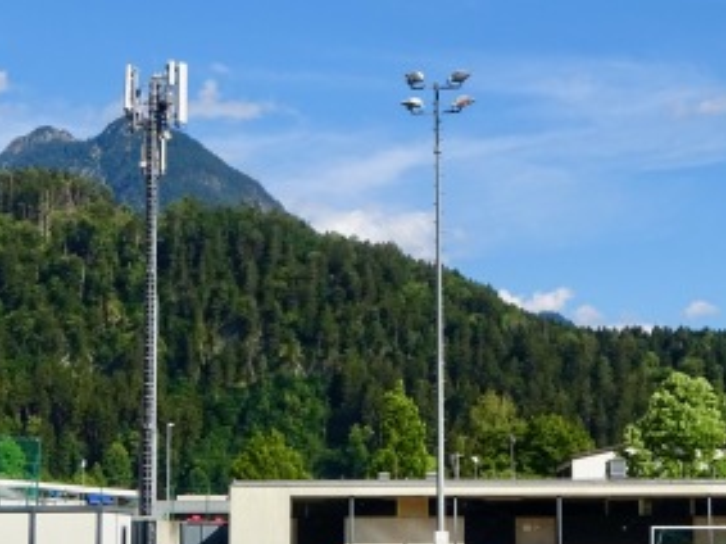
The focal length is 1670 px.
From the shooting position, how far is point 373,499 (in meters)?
63.6

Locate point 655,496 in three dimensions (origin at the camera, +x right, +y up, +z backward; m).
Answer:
(11.08, -8.51, -62.64)

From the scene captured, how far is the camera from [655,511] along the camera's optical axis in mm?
64585

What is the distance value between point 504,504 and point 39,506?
61.4ft

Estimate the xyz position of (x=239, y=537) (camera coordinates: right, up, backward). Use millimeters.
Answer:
(-4455, -9623, -60401)

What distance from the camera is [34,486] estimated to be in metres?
66.0

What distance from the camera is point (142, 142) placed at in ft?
242

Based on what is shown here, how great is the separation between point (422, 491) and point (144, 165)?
20.0 meters

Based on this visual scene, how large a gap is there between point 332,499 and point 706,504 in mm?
14483

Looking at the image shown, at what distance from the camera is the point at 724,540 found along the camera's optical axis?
60.4 metres

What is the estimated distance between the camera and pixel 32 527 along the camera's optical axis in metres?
55.6

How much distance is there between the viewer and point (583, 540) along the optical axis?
212 ft

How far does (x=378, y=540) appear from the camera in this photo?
63958 mm

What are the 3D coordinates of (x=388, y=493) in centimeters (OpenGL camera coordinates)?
(96, -825, -6183)

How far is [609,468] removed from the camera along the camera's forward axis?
75112 millimetres

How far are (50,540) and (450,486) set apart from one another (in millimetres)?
14364
